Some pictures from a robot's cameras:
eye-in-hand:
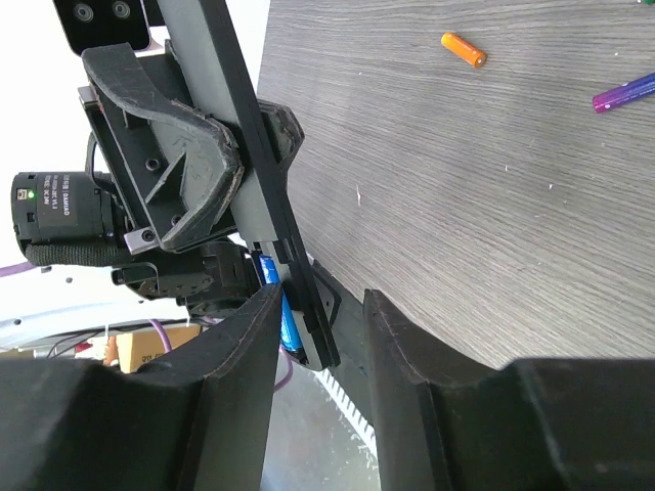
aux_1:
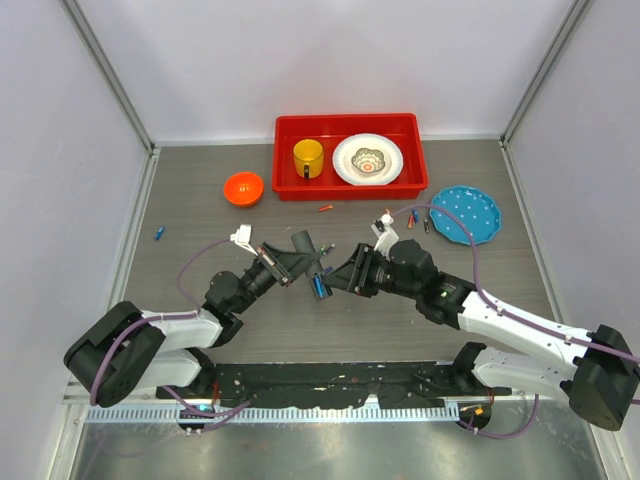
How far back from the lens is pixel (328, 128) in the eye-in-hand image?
459 mm

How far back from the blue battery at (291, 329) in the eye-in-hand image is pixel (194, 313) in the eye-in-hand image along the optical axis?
262 mm

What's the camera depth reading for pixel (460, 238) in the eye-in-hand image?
310 mm

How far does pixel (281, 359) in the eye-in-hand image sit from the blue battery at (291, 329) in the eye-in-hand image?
428 mm

